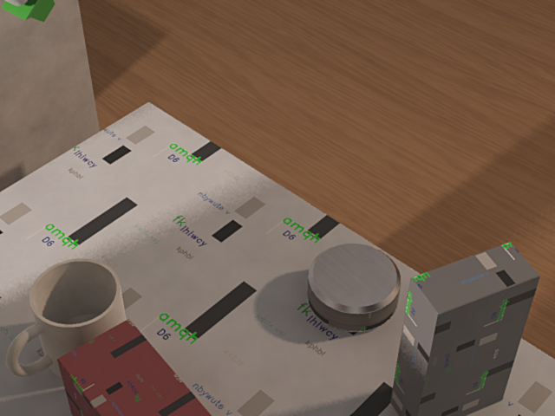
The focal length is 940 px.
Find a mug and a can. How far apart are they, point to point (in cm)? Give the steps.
Mug: pixel (68, 303), depth ≈ 84.7 cm
Can: pixel (353, 287), depth ≈ 85.0 cm
Offset across the image ≈ 25.8 cm
Depth offset = 85.0 - 84.7 = 0.3 cm
Distance = √(offset across the image² + depth offset²) = √(25.8² + 0.3²) = 25.8 cm
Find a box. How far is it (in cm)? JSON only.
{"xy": [462, 334], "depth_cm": 69.9}
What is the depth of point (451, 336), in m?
0.694
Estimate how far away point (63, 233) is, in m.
0.944
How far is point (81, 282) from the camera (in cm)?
83.4
